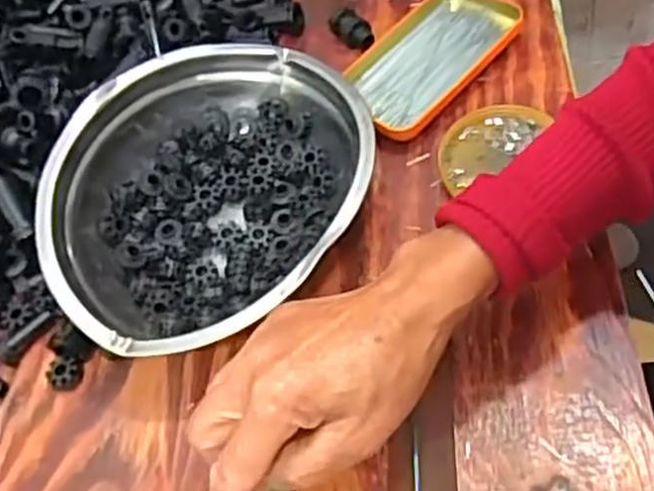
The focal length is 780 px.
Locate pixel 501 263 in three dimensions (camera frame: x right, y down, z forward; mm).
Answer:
(83, 8, 365)

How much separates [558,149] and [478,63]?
0.186m

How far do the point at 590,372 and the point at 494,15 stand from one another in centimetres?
29.4

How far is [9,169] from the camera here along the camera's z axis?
54.1cm

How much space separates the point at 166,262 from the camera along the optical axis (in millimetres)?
494

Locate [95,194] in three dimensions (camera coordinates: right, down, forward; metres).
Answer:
(-0.150, -0.034, 0.527)

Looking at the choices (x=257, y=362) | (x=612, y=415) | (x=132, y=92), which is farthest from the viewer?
(x=132, y=92)

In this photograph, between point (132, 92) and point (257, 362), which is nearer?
point (257, 362)

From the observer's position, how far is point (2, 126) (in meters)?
0.556

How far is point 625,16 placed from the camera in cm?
110.2

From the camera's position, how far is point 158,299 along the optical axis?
475mm

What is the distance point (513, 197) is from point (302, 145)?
19.6cm

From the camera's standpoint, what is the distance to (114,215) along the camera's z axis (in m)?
0.510

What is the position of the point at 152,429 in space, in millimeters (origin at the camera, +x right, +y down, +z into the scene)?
(-96, 102, 458)

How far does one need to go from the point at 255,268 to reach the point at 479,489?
18.3 cm

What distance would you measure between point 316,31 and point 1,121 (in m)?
0.238

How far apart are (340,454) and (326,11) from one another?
380 mm

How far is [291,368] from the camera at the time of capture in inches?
14.19

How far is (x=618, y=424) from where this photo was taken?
405 millimetres

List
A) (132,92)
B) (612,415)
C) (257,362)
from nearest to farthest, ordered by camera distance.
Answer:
(257,362), (612,415), (132,92)

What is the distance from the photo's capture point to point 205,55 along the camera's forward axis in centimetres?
52.4
